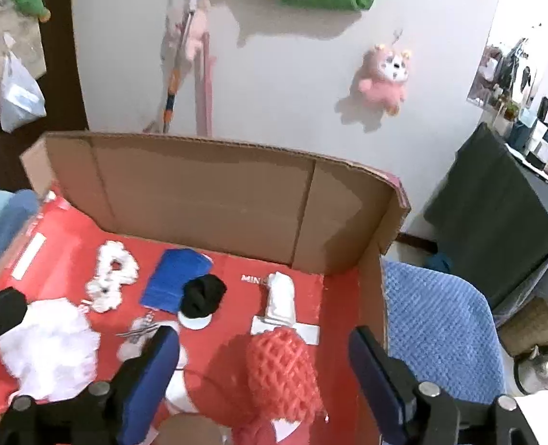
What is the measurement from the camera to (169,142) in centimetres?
22.8

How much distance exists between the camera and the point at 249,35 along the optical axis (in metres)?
0.932

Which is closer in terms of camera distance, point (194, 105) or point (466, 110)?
point (466, 110)

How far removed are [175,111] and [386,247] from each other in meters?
1.206

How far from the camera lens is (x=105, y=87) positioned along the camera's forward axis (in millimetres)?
1169

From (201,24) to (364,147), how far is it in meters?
0.799

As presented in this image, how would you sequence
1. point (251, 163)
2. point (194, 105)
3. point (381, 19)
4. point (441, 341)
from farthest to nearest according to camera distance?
point (194, 105), point (381, 19), point (441, 341), point (251, 163)

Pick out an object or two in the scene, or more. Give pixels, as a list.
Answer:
- red net sponge (285, 372)

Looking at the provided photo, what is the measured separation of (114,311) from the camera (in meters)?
0.248

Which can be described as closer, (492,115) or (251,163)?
(251,163)

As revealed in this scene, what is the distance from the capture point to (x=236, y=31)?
0.924m

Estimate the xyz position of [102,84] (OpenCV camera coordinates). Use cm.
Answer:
(-82.9, -71.0, 116.2)

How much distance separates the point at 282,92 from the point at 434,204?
32.79 inches

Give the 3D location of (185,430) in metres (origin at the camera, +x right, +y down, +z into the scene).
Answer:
(-0.067, 0.157, 0.176)

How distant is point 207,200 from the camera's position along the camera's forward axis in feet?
0.880

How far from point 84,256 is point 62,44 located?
133.8cm

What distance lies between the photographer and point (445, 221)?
3.617ft

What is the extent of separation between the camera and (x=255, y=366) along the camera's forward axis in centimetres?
19.6
